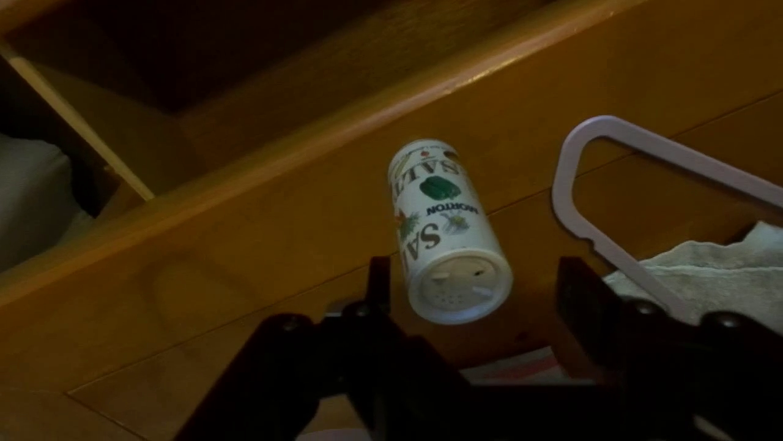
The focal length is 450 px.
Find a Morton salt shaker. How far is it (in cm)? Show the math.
Position in the image: (449, 226)
Endpoints: (400, 251), (484, 212)
Size in pixels = sqrt((484 - 400)^2 + (251 - 212)^2) = 93 px
True size: about 3.7 cm
Distance = focal length * true size / size in pixels = 450 * 3.7 / 93 = 17.9 cm
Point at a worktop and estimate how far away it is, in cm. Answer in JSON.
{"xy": [275, 244], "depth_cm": 26.5}
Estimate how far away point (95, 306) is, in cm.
27.9
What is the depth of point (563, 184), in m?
0.254
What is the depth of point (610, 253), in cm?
28.4
